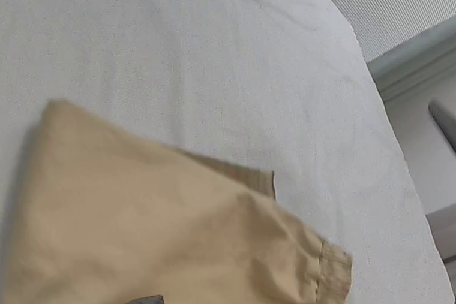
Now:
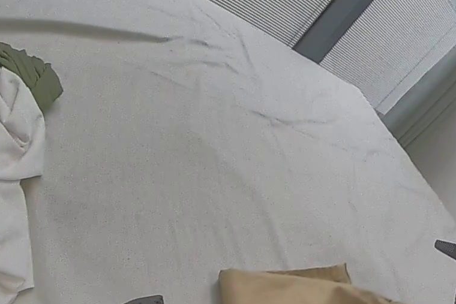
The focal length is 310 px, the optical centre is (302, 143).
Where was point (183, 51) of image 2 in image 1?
out of view
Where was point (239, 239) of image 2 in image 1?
[116, 80]
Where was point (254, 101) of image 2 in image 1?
out of view
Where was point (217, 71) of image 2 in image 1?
out of view
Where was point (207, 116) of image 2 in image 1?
out of view
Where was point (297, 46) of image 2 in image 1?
out of view
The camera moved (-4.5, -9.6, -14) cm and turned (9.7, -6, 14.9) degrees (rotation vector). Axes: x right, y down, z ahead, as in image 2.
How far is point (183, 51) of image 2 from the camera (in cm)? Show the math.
Same point in image 1: out of view, so can't triangulate
Depth by eye ≈ 62.4 cm
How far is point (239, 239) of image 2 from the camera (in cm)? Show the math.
Same point in image 1: (116, 80)
Lens distortion: too large to triangulate
Depth by eye ≈ 37.5 cm
